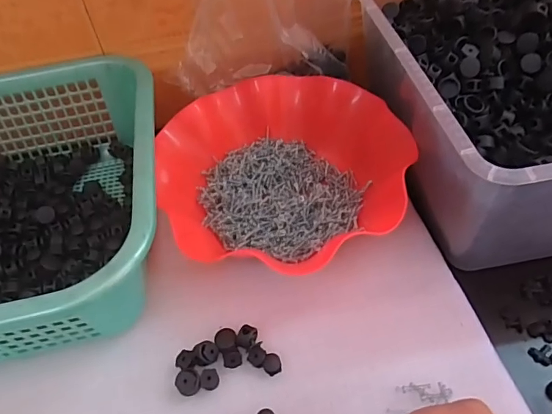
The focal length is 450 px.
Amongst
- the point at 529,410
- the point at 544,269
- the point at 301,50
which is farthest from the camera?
the point at 301,50

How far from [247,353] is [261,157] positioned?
195mm

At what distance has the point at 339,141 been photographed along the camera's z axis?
17.44 inches

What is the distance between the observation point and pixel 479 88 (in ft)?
1.150

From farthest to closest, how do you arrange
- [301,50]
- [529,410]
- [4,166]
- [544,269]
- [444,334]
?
[4,166] → [301,50] → [544,269] → [444,334] → [529,410]

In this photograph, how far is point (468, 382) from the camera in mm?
306

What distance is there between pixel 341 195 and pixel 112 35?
281mm

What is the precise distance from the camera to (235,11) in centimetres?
40.4

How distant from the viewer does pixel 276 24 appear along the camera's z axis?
0.414m

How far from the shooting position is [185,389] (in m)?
0.313

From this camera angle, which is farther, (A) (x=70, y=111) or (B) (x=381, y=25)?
(A) (x=70, y=111)

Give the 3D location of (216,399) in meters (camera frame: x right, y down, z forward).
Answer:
(-0.042, 0.135, 0.314)

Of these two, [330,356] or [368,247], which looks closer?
[330,356]

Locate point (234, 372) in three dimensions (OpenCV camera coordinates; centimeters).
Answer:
(-3.0, 12.0, 32.2)

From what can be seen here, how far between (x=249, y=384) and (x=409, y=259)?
0.163m

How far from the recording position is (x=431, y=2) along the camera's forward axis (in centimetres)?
40.3

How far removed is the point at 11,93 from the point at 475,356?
0.486m

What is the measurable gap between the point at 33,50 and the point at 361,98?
1.069ft

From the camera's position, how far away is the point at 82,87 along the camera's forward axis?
0.463m

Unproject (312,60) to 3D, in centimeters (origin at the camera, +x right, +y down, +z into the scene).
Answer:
(3.7, -14.6, 44.7)

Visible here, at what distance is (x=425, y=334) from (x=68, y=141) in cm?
40.9

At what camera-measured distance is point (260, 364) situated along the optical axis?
323 mm

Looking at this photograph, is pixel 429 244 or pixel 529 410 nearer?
pixel 529 410
